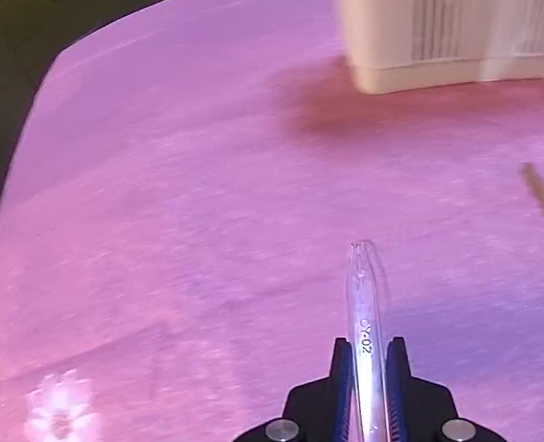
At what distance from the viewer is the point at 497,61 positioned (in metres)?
0.180

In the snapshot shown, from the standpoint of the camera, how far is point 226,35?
0.908 ft

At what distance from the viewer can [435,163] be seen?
0.165 metres

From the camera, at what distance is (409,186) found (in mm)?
161

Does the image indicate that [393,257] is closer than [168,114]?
Yes

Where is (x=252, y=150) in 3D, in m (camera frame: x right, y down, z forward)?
(-0.010, -0.033, 0.194)

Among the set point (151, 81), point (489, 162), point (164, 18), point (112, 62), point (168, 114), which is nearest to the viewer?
point (489, 162)

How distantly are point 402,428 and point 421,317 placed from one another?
0.194 feet

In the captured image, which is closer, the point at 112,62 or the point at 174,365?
the point at 174,365

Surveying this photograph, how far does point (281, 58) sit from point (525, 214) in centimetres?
16.9

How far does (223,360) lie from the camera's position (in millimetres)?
135

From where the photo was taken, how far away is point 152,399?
0.133 meters

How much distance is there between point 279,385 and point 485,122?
15.0 cm

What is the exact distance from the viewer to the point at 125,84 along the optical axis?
26.8 cm

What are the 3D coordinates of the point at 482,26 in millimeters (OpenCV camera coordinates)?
(95, -97, 163)

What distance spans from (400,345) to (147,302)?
10.0 cm

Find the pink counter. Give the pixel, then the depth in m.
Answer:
[172, 228], 0.176 m

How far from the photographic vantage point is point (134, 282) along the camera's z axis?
6.46 inches
